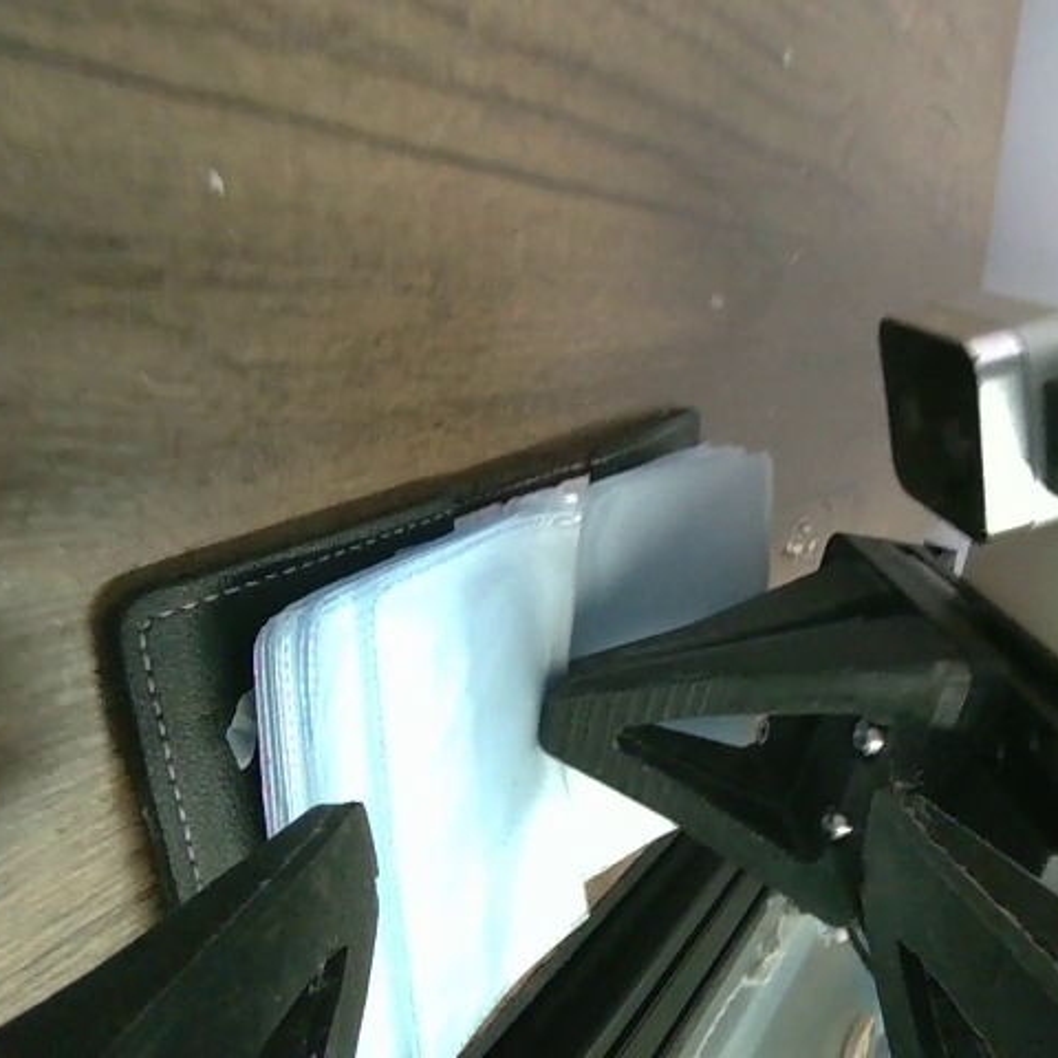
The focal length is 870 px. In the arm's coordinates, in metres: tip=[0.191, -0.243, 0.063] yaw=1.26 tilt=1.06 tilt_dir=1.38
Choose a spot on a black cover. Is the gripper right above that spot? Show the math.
Black cover: at (177, 622)
Where the gripper would land: (318, 739)
Offset right in the image ≈ -0.011 m
Offset up in the image ≈ 0.019 m
Image right, in the arm's axes = (cos(yaw), sin(yaw)) = (cos(1.26), sin(1.26)) = (0.306, 0.952)
Image up, in the arm's axes = (-sin(yaw), cos(yaw)) = (-0.952, 0.306)
Move = offset right × image right + offset up × image up = -0.011 × (0.306, 0.952) + 0.019 × (-0.952, 0.306) = (-0.021, -0.005) m
New position = tip + move = (0.191, -0.243) + (-0.021, -0.005) = (0.170, -0.248) m
Length of the move = √((-0.021)² + (-0.005)²) = 0.022 m
Lined up (within 0.02 m)? 0.022 ≥ 0.02, so no
